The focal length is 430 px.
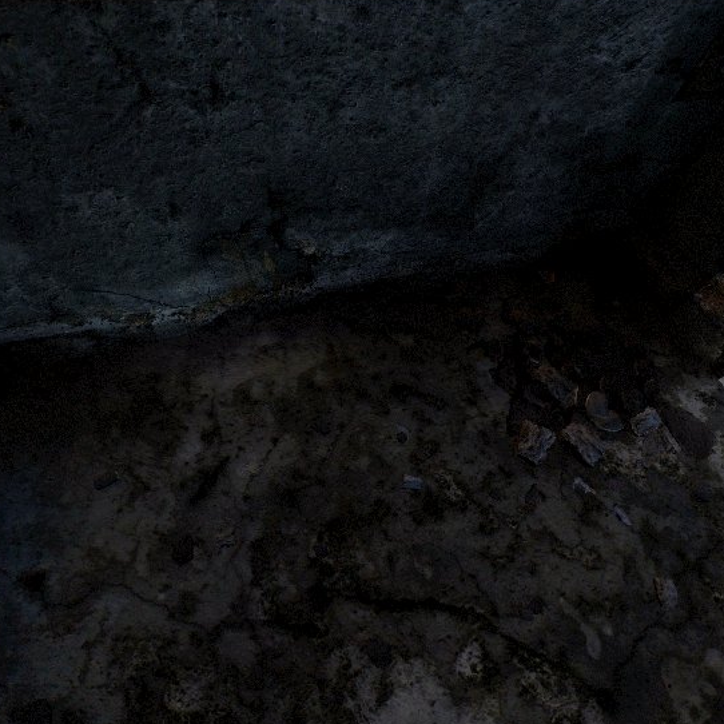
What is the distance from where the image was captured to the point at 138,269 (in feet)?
10.6

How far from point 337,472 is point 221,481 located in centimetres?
91

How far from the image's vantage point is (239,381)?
3.86 m

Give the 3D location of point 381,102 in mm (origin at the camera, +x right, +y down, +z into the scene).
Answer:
(124, -1650, 2647)

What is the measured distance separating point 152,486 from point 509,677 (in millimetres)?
2870

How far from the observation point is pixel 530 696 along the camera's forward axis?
9.44 ft

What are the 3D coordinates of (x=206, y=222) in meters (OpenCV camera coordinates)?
(-1.11, -1.00, 3.04)

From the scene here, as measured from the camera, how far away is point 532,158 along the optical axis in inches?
134

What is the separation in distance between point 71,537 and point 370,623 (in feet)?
7.24

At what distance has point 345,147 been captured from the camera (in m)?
2.85

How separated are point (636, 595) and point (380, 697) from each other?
202cm

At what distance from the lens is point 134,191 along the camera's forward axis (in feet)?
8.82

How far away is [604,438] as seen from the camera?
382cm

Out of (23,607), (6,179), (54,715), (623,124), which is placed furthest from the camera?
(623,124)

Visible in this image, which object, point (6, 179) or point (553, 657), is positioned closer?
point (6, 179)

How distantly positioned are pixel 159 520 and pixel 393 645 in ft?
6.20

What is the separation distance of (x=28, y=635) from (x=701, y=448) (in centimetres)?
541

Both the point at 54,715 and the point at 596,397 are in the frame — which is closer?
the point at 54,715

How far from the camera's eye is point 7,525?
316 cm

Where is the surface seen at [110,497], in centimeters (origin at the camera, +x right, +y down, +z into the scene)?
(-189, 102, 330)

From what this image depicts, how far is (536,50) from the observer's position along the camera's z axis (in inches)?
104

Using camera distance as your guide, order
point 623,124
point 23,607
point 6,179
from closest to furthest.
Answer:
1. point 6,179
2. point 23,607
3. point 623,124
